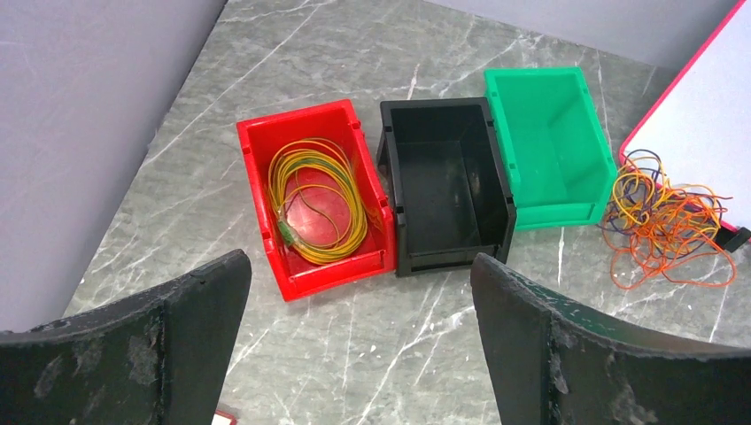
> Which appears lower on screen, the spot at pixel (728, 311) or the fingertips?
The spot at pixel (728, 311).
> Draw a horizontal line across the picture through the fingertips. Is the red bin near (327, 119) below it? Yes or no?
No.
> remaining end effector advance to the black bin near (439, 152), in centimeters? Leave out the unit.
28.4
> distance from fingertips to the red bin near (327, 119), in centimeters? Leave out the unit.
28.9
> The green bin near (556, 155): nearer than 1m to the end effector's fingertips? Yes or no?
Yes.
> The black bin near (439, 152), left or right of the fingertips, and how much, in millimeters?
right 85
